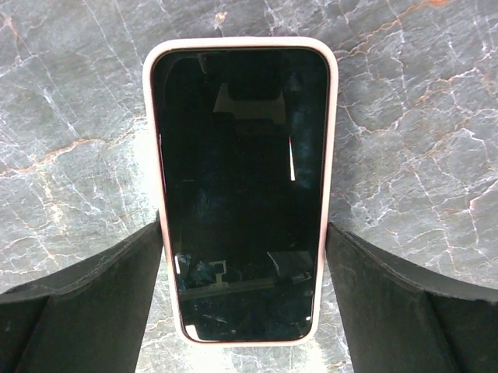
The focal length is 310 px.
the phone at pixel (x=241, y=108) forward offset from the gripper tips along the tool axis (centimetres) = 2.2
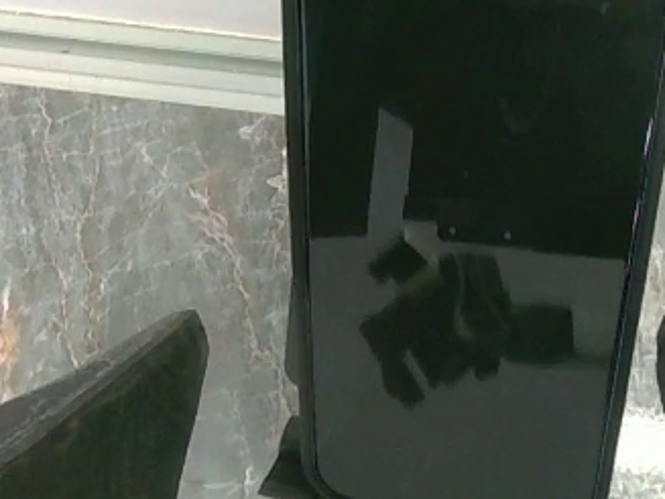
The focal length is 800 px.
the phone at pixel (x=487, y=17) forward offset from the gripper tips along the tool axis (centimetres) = 4.2
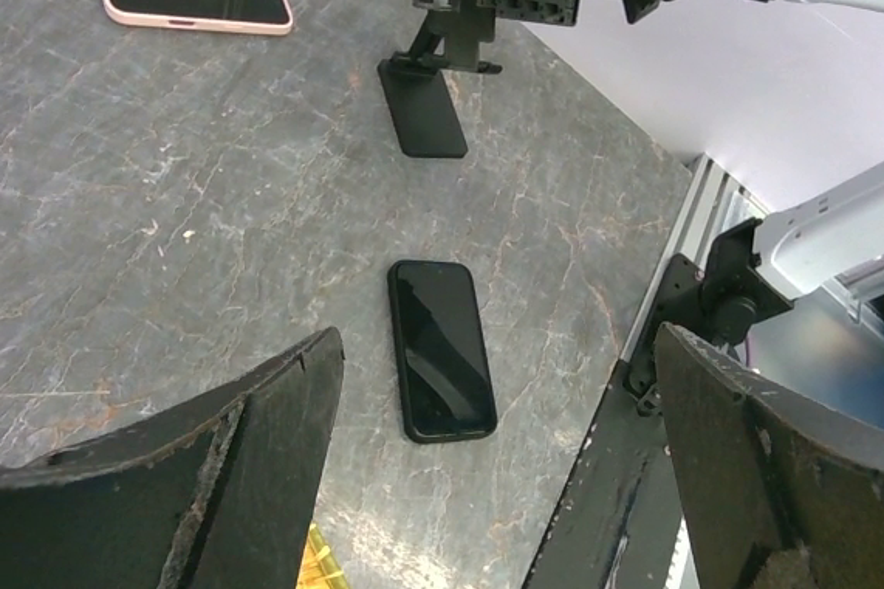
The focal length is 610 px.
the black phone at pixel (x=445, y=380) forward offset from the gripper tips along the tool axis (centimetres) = 15.0
